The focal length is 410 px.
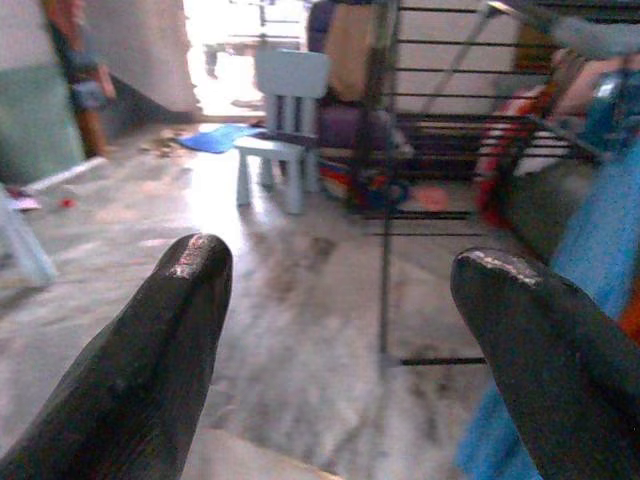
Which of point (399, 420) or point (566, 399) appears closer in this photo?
point (566, 399)

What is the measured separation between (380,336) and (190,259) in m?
0.965

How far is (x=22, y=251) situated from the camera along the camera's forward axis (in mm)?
1208

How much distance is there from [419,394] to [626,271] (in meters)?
0.694

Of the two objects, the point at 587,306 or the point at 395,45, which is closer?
the point at 587,306

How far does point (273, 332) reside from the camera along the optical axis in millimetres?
1148

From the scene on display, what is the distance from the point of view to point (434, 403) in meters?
0.969

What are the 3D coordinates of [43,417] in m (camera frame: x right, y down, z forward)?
(-0.039, 0.025, 0.056)

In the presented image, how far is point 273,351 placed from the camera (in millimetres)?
1086

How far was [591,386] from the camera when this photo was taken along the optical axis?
60 millimetres

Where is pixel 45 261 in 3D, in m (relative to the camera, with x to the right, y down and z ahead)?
(-0.869, 0.075, 1.263)

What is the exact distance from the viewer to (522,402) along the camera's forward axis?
0.253 ft

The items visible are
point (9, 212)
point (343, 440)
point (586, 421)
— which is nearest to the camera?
point (586, 421)

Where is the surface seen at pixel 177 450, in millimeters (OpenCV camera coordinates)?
(-25, 37, 70)

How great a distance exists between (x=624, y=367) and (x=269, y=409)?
38.43 inches

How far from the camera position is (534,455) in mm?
74

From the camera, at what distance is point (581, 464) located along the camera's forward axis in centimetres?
6.3

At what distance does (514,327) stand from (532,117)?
1.390m

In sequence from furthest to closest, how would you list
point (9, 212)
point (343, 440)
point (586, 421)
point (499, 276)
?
point (9, 212) → point (343, 440) → point (499, 276) → point (586, 421)

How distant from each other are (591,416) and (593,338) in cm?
1.2

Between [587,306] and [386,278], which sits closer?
[587,306]

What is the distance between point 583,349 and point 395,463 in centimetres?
91.6

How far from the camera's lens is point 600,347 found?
62 millimetres
